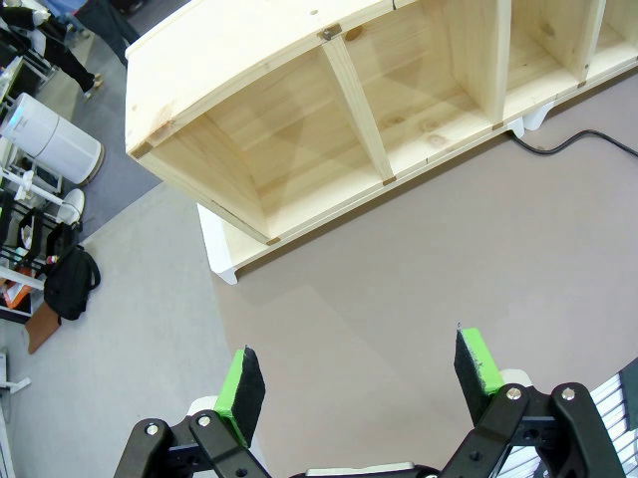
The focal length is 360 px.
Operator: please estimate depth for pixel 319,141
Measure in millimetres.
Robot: About 552 millimetres.
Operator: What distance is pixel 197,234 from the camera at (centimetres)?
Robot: About 172.6 centimetres.
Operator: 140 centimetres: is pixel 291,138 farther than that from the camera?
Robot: No.
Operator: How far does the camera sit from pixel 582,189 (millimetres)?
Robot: About 447 millimetres.
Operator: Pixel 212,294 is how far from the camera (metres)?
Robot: About 1.596 metres.
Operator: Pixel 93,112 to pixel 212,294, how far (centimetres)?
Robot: About 238.3 centimetres.
